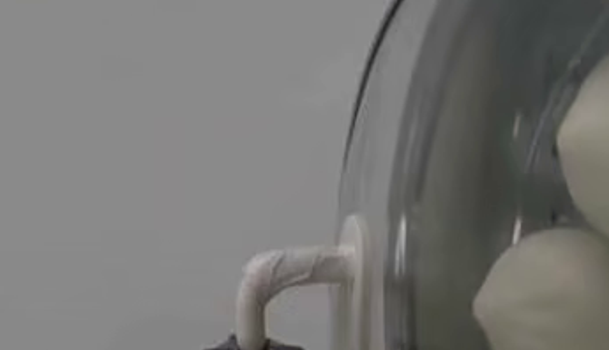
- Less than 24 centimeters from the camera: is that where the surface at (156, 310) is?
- no
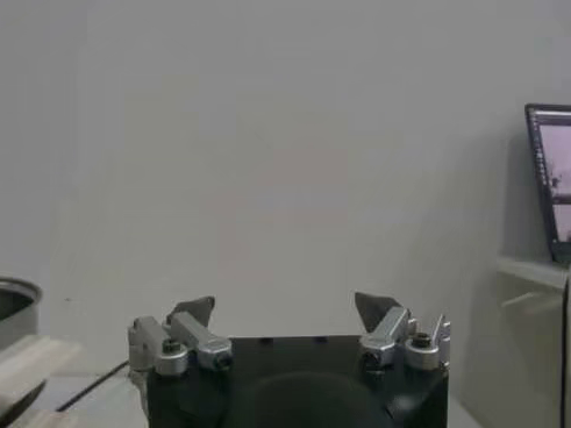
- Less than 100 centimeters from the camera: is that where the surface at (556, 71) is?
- yes
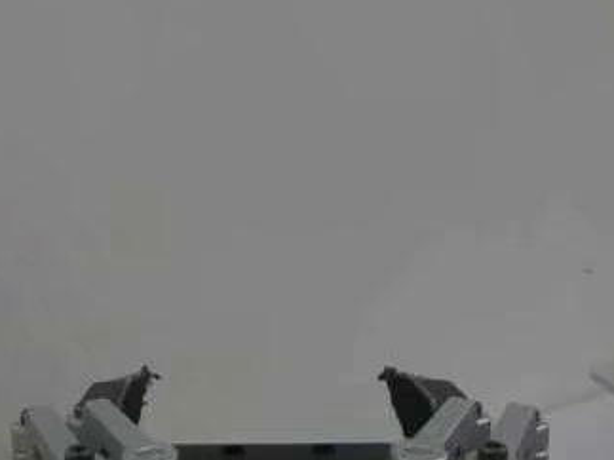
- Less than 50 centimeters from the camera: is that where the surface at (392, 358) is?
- no
